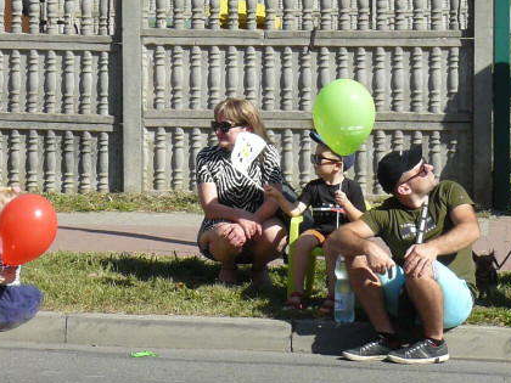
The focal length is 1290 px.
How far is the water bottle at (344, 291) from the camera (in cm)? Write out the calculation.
Edge pixels: (342, 259), (342, 323)
True size ≈ 33.7 cm
Apparent size = 323 - 259 = 64 px
Distance from the camera = focal length · true size / apparent size = 1290 · 33.7 / 64 = 679.3 cm
